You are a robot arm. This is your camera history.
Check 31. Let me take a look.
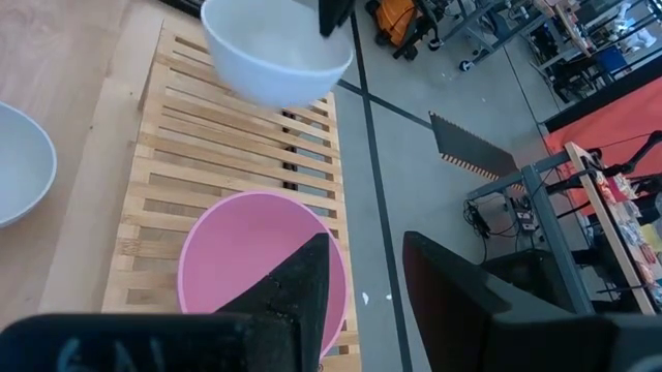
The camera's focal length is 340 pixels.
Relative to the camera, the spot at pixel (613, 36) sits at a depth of 16 feet.
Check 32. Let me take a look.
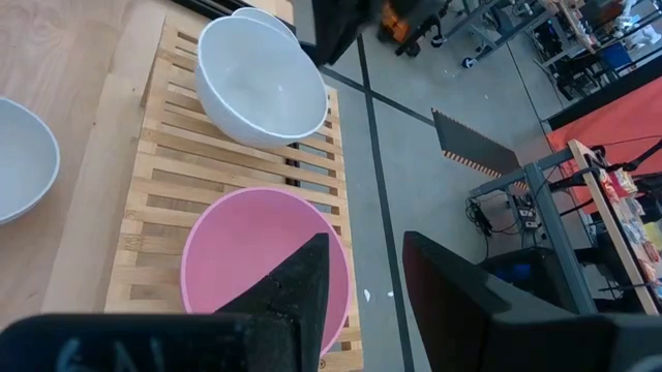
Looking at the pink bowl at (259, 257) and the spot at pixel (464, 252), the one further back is the spot at pixel (464, 252).
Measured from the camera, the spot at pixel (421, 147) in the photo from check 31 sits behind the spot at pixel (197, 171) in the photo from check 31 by 7 feet.
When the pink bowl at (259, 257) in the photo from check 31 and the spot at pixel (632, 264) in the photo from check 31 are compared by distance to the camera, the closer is the pink bowl at (259, 257) in the photo from check 31.
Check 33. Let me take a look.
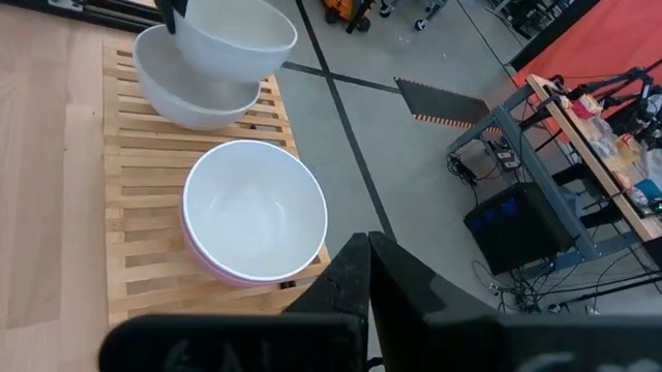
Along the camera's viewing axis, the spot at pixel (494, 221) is 7 feet out.
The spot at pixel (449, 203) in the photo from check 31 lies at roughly 8 feet from the camera.
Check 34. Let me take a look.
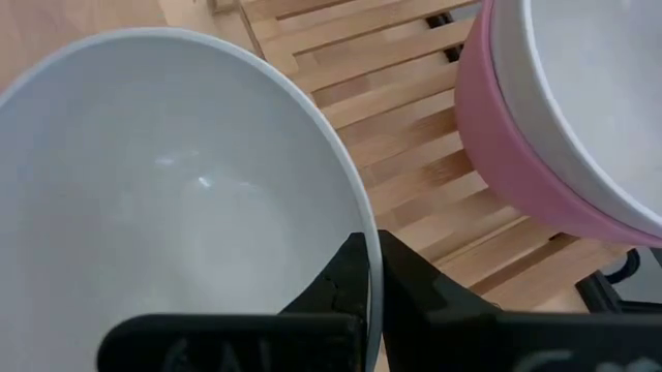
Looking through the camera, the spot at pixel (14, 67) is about 1 foot away.
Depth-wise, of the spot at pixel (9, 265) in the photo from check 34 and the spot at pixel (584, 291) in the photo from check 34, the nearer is the spot at pixel (9, 265) in the photo from check 34.
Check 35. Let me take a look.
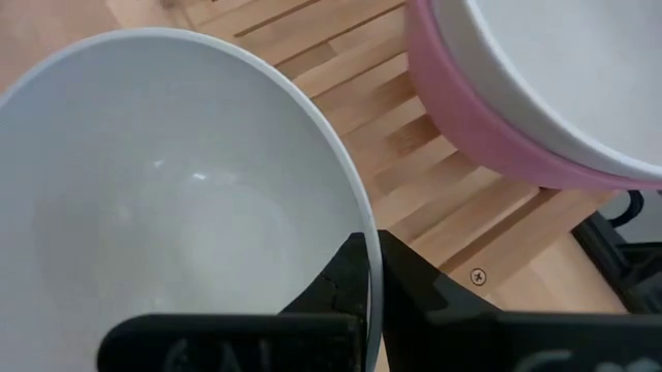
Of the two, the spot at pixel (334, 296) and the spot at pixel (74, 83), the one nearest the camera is the spot at pixel (334, 296).
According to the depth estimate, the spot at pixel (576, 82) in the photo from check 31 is 18 feet from the camera.
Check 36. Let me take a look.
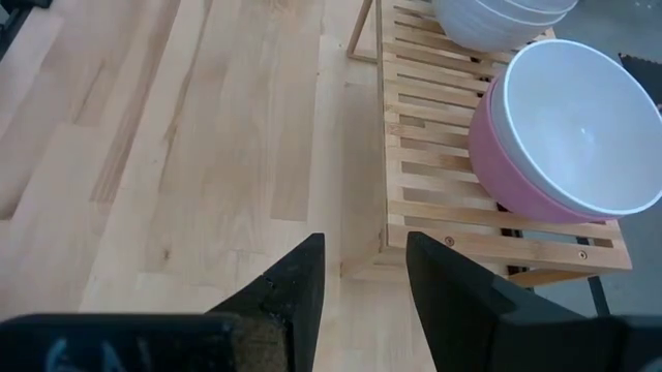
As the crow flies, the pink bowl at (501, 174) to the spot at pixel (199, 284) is 1 foot.
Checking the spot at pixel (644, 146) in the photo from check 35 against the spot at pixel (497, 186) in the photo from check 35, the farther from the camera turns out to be the spot at pixel (497, 186) in the photo from check 35.
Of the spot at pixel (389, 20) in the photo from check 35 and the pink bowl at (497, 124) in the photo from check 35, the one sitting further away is the spot at pixel (389, 20) in the photo from check 35.
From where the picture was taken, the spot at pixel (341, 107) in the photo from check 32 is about 7 feet away.
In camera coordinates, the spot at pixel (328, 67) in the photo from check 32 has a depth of 7 feet.
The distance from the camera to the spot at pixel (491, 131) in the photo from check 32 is 12 feet.
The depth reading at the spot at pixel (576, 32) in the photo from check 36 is 8 feet.
